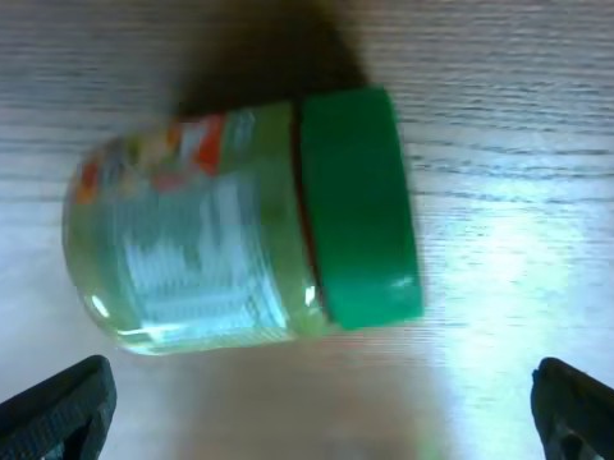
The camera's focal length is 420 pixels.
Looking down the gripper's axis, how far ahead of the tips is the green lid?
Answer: 0.5 inches
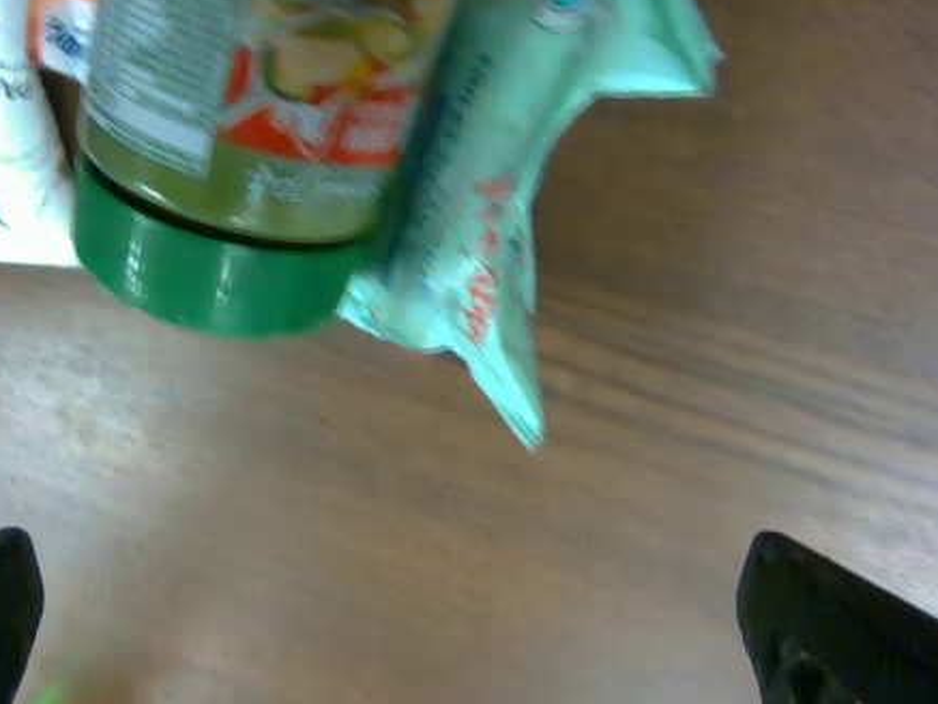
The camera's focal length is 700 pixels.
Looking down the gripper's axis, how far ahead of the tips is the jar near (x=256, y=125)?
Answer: 2.1 inches
